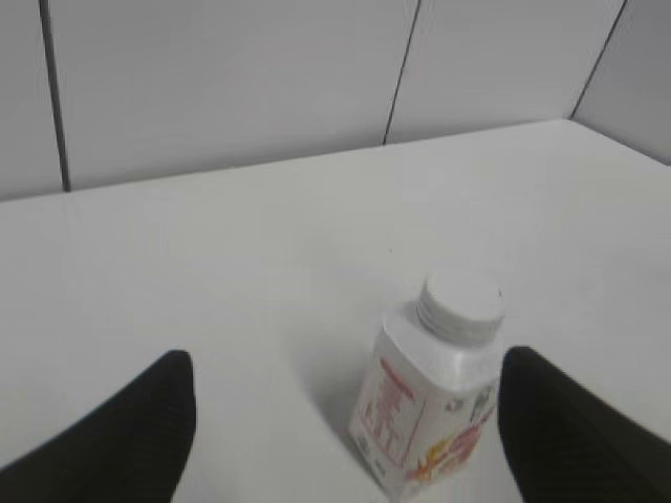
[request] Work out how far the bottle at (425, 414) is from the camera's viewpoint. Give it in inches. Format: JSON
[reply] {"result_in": 9.4}
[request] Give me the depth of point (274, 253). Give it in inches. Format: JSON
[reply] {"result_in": 16.0}
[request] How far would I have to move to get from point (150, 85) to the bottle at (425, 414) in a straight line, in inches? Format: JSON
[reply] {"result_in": 13.6}
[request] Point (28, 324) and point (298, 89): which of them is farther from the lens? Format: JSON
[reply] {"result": "point (298, 89)"}
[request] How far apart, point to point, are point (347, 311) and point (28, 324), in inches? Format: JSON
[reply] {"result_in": 8.0}
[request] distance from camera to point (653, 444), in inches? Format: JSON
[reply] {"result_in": 3.0}
